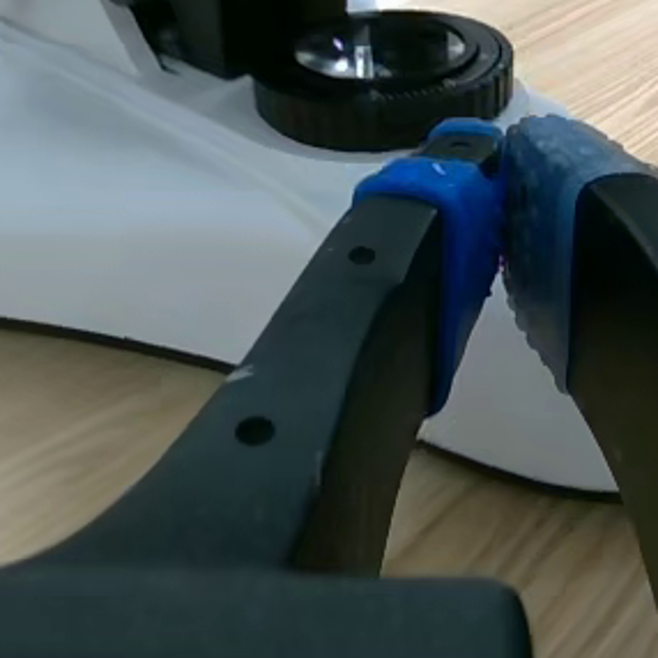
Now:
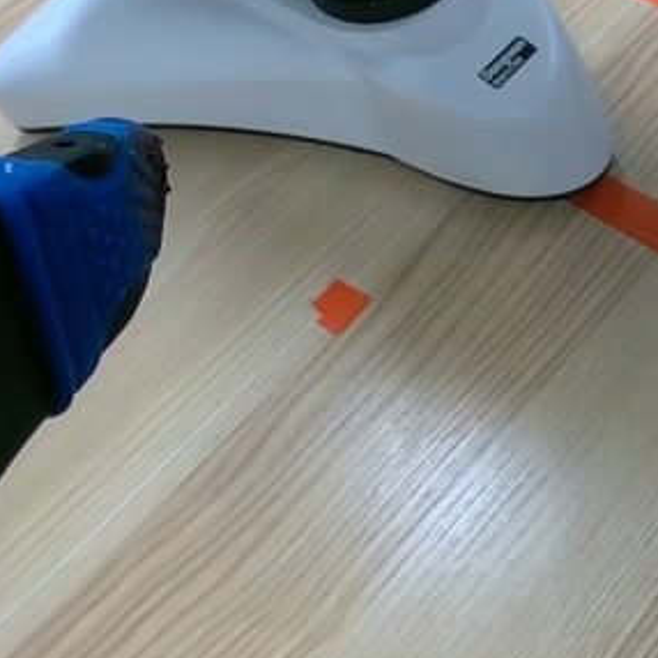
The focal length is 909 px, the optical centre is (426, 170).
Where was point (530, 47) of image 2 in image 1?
hidden
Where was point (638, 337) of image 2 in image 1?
out of view
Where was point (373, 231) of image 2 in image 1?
hidden
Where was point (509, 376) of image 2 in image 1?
out of view
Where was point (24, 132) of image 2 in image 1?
out of view
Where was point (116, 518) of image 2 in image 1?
out of view
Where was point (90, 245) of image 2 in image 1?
on the gripper
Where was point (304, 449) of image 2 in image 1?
out of view
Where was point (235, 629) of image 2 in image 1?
out of view
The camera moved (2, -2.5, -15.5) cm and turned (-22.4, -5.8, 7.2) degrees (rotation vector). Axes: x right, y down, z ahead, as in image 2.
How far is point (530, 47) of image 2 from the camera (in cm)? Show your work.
Match in image 1: hidden, so can't triangulate
Depth ≈ 33.6 cm
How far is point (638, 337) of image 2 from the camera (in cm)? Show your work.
Match in image 1: out of view, so can't triangulate
Depth ≈ 32.2 cm
